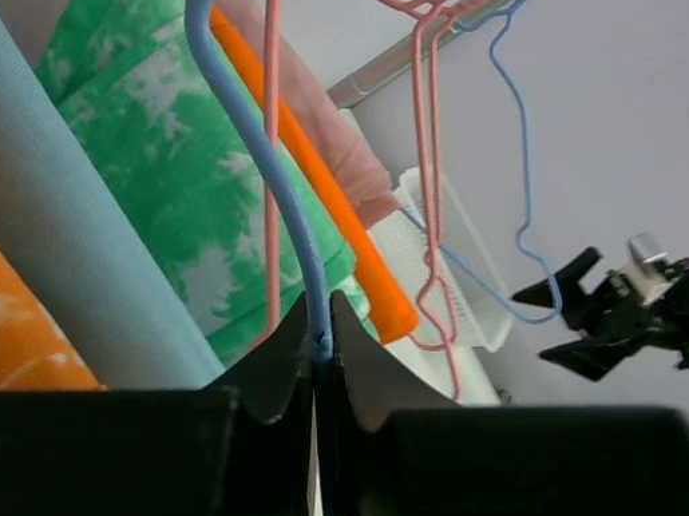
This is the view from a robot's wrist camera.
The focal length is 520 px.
depth order the spot at (360,52) vs the spot at (545,403) - farther: the spot at (545,403)
the spot at (585,120) vs the spot at (99,122) nearer camera: the spot at (99,122)
3D dist the spot at (300,411) to the spot at (360,52): 97 cm
camera depth of the spot at (499,102): 105 cm
front-most of the spot at (546,112), the spot at (300,411): the spot at (300,411)
